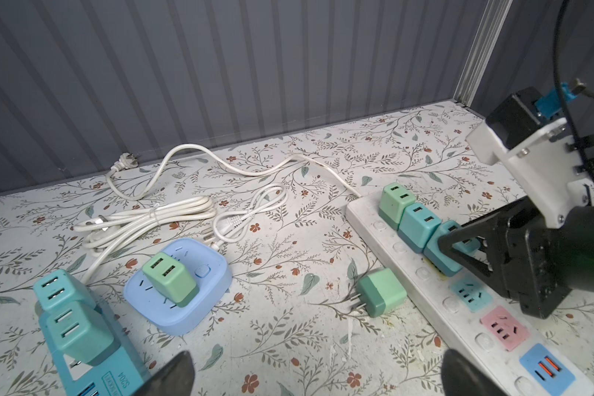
If you cropped inward from the left edge of this photo, which would be cut off first, the green plug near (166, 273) or the white power strip? -> The green plug.
Going to the blue round socket block near (176, 320) after the white power strip, would the gripper head left or right? -> Left.
